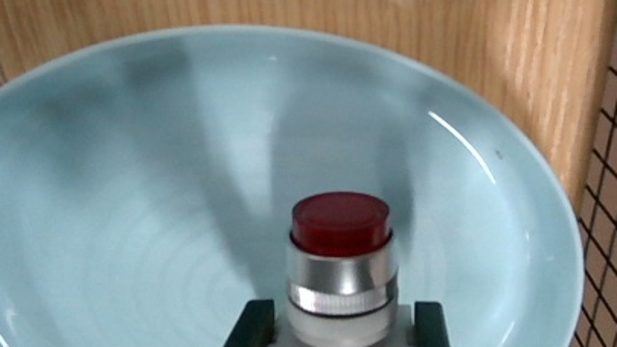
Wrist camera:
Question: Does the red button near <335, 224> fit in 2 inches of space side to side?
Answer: yes

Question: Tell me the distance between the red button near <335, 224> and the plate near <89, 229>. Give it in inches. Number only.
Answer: 2.9

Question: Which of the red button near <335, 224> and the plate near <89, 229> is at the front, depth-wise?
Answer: red button

